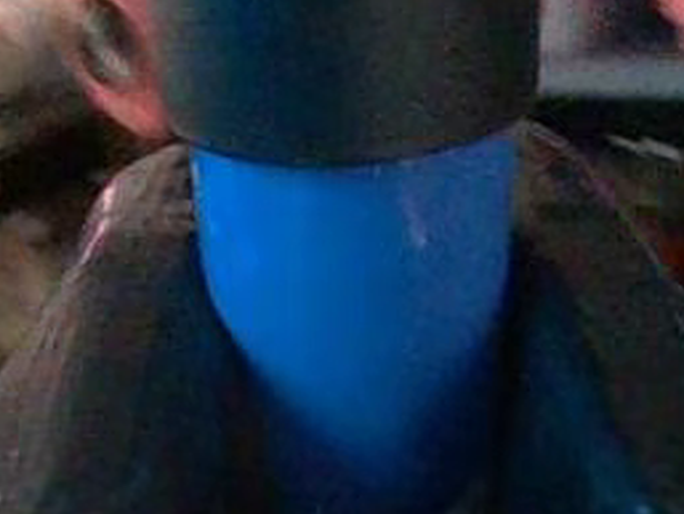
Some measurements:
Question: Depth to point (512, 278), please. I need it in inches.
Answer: Around 3 in.

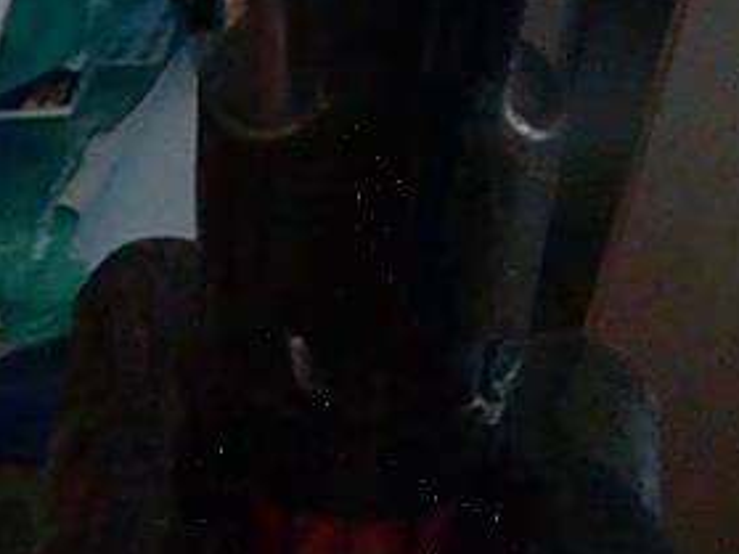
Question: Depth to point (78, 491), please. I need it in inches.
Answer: Around 3 in.

